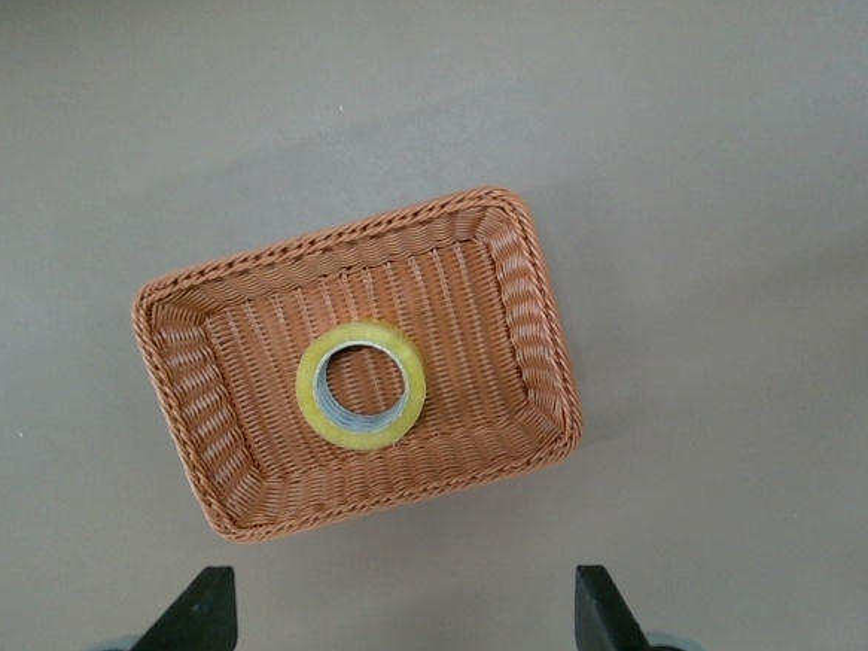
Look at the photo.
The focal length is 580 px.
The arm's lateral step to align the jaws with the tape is 0.07 meters to the left.
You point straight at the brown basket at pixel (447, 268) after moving 0.01 meters to the right and 0.11 meters up.
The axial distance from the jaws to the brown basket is 0.38 meters.
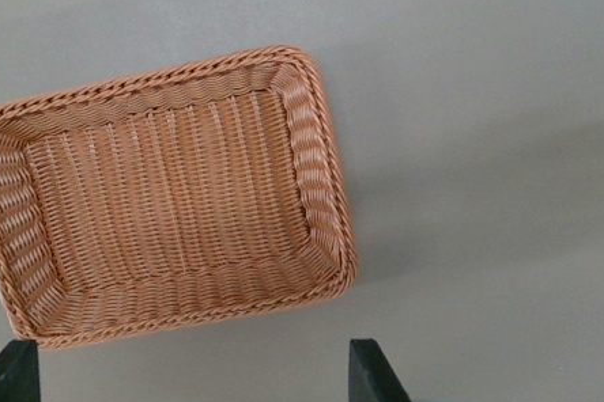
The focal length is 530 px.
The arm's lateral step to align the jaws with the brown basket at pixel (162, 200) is 0.06 meters to the left.
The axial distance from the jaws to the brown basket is 0.38 meters.
